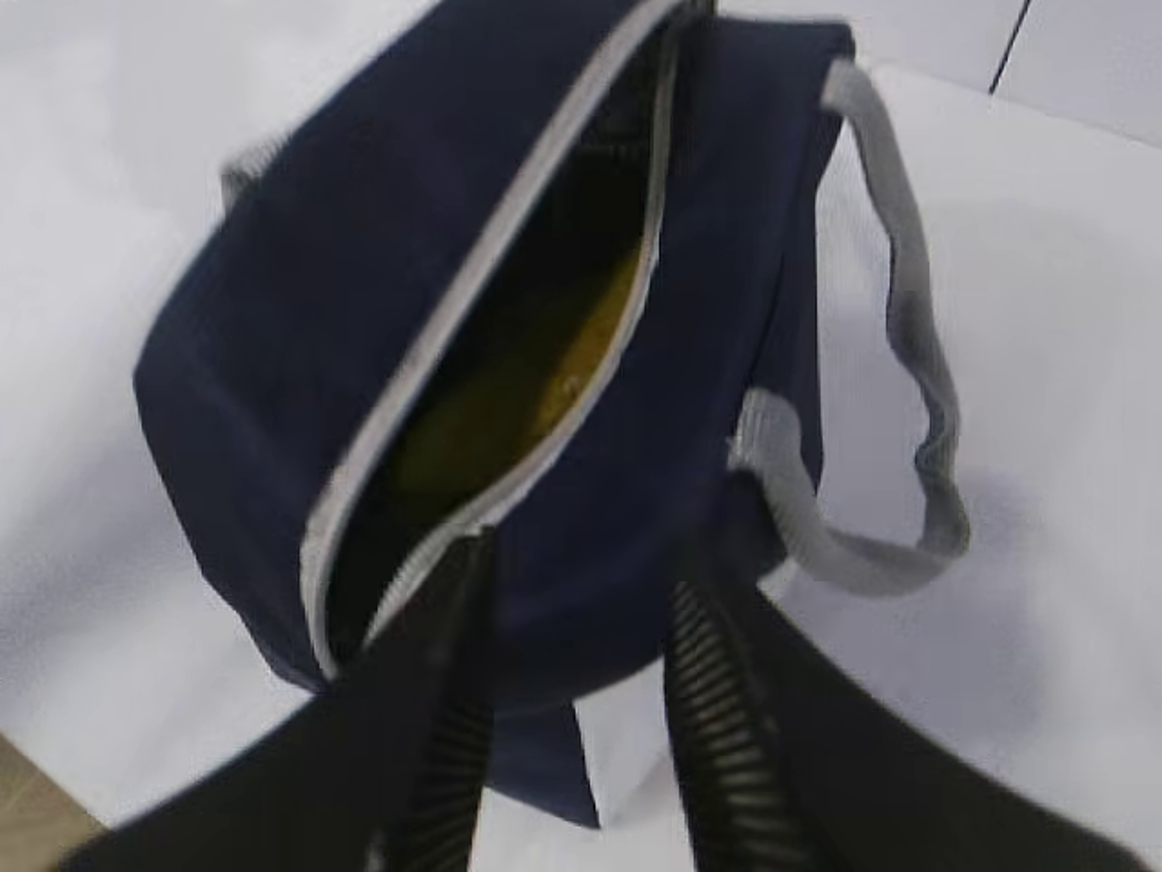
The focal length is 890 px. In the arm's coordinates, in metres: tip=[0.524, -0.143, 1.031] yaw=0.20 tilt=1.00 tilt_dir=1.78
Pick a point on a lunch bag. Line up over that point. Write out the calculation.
Lunch bag: at (273, 309)
Spot straight below the gripper: (579, 815)
Gap right in the picture ≈ -0.068 m
Gap up in the picture ≈ 0.084 m
Picture right, in the arm's axes = (cos(yaw), sin(yaw)) = (cos(0.20), sin(0.20)) = (0.980, 0.199)
Picture up, in the arm's axes = (-sin(yaw), cos(yaw)) = (-0.199, 0.980)
Move = gap right * picture right + gap up * picture up = -0.068 * (0.980, 0.199) + 0.084 * (-0.199, 0.980) = (-0.083, 0.069) m
New position = tip + move = (0.524, -0.143) + (-0.083, 0.069) = (0.441, -0.074) m
Length of the move = sqrt((-0.083)^2 + 0.069^2) = 0.108 m
Lined up before moving (within 0.02 m)? 0.108 >= 0.02, so no
